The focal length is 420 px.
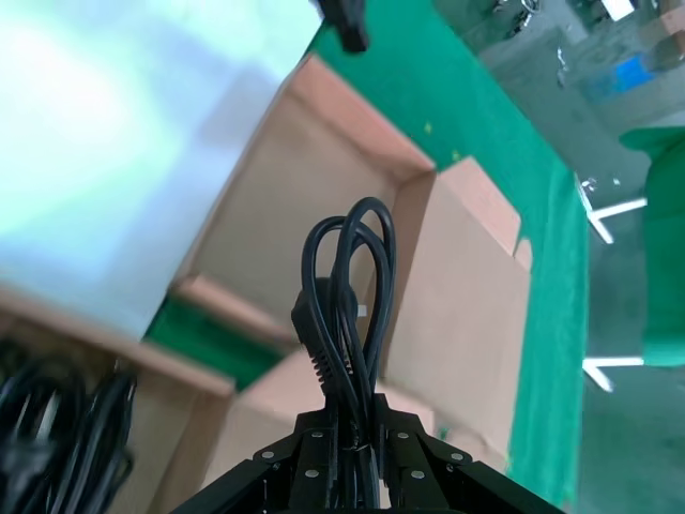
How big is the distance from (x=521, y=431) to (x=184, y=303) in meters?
0.45

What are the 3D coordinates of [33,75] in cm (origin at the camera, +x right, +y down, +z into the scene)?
(-22.4, -13.2, 29.8)

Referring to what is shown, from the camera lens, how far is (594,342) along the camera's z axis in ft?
7.56

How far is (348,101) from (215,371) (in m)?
0.28

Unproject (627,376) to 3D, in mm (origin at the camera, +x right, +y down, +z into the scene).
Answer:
(1556, 643, 2281)

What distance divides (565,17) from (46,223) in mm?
4048

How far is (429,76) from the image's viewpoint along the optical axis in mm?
597

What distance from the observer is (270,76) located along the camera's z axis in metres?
0.42

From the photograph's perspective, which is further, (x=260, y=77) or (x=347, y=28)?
(x=260, y=77)

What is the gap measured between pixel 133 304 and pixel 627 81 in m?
4.66

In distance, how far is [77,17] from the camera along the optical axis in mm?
323

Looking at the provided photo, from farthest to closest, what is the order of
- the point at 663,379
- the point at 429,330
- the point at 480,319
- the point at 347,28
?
the point at 663,379, the point at 480,319, the point at 429,330, the point at 347,28

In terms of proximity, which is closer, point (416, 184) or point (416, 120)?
point (416, 184)

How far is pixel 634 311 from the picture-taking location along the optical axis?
8.390ft

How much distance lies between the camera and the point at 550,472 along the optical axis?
548 mm

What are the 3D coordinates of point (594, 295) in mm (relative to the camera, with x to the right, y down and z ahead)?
(1495, 213, 2490)

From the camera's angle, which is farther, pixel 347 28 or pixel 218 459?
pixel 347 28

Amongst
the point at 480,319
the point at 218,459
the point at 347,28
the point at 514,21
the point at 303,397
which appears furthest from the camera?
the point at 514,21

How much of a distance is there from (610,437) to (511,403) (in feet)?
6.74

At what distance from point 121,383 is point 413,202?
0.33 meters

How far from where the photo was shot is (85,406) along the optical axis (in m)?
0.24

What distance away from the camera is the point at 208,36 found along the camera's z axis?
390 mm

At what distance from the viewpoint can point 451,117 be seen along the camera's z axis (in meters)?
0.61
